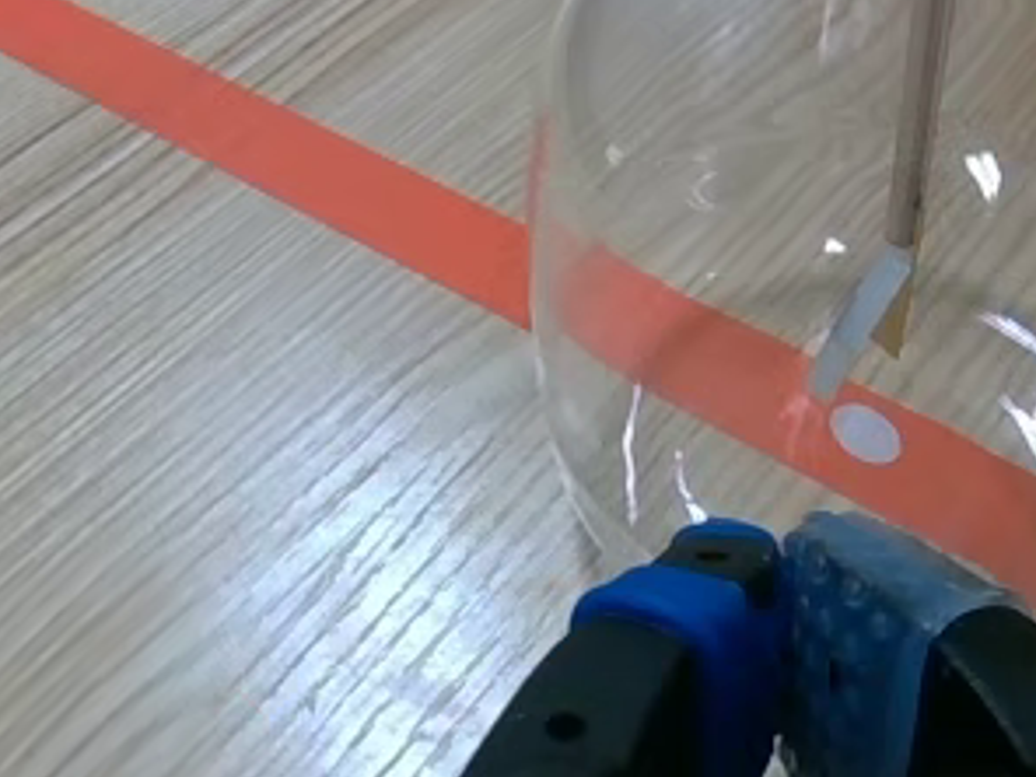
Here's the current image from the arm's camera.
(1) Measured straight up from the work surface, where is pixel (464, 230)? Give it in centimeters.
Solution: 0.0
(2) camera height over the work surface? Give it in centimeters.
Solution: 16.6
